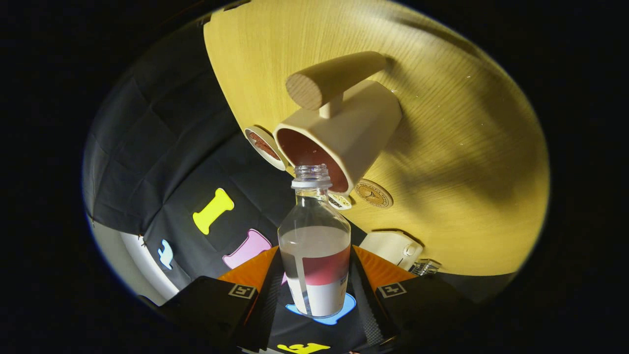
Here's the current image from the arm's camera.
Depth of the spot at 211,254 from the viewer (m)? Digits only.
0.623
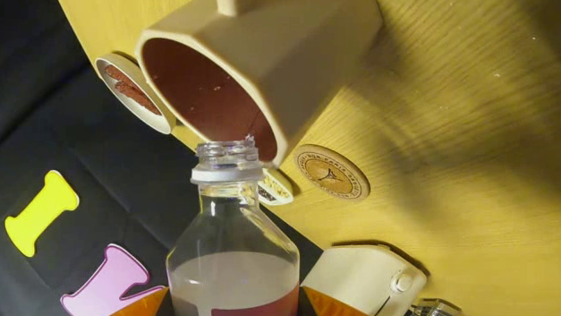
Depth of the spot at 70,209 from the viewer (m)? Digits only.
0.623
